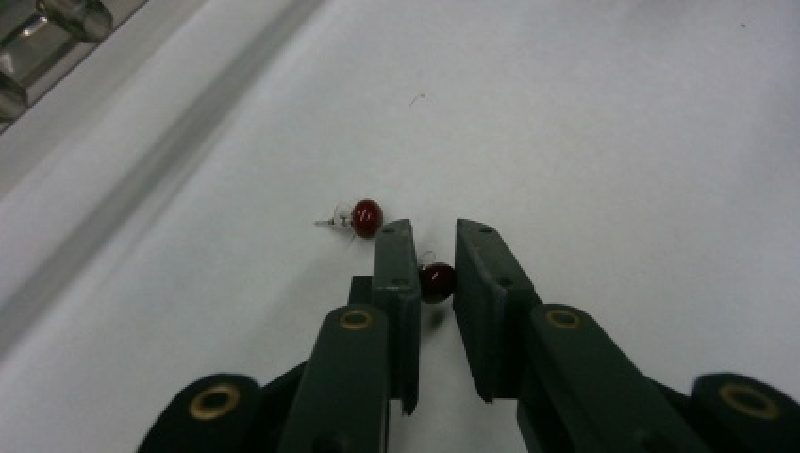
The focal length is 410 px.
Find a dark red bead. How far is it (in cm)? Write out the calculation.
Position in the image: (368, 214)
Edges: (366, 201), (366, 236)
Size in the image = 236 - 201 = 35 px
Actual size ≈ 1.0 cm
Depth = focal length * actual size / size in the image = 410 * 1.0 / 35 = 11.7 cm
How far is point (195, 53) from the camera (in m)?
0.144
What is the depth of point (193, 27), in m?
0.147
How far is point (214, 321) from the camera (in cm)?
11.4
